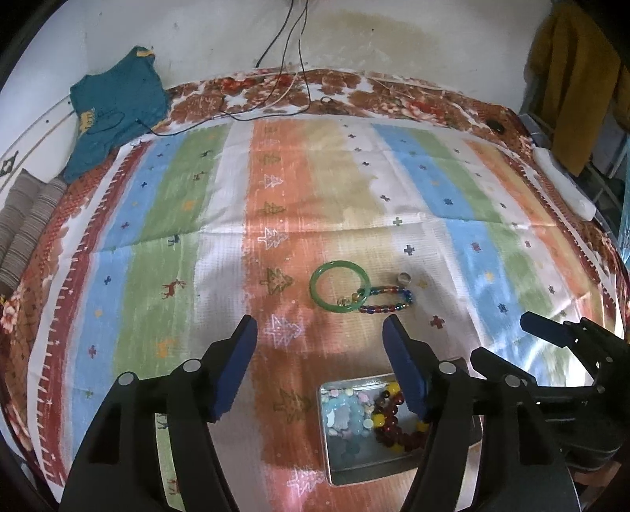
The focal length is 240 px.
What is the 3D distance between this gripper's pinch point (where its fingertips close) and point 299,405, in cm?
13.7

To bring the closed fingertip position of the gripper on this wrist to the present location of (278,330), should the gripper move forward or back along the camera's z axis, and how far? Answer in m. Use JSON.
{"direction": "forward", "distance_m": 0.126}

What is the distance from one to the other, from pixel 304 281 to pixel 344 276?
0.052 m

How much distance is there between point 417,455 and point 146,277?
1.313 feet

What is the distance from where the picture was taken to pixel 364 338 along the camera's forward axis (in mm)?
264

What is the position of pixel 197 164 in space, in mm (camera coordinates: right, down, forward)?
(-251, -197, 426)

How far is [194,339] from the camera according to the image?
0.236m

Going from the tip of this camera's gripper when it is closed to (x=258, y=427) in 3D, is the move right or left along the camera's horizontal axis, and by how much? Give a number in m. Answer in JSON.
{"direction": "left", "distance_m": 0.058}

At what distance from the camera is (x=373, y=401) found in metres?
0.217

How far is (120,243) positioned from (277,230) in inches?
10.79

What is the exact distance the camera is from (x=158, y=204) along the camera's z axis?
0.356m

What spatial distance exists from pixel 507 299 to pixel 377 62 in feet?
3.133

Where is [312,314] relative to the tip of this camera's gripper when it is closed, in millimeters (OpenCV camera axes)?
(-7, 29, 145)

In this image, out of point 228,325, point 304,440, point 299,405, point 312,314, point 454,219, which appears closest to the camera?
point 304,440

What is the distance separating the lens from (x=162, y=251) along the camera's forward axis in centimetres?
30.0

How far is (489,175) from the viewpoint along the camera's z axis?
0.531 metres

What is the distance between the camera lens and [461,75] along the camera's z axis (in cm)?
71.8

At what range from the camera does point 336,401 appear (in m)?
0.214

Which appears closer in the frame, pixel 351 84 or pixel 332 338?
pixel 332 338

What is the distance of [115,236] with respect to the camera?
1.016ft

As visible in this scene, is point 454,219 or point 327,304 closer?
point 327,304

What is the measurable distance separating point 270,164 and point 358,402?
1.371ft

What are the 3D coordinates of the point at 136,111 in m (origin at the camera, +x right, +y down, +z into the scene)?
(-0.596, -0.484, 0.503)

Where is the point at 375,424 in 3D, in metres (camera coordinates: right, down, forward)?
(0.057, 0.169, 0.202)

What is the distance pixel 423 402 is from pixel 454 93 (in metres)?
1.223

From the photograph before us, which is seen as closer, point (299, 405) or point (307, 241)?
point (299, 405)

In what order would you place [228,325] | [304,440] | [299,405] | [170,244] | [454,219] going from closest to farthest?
[304,440] → [299,405] → [228,325] → [170,244] → [454,219]
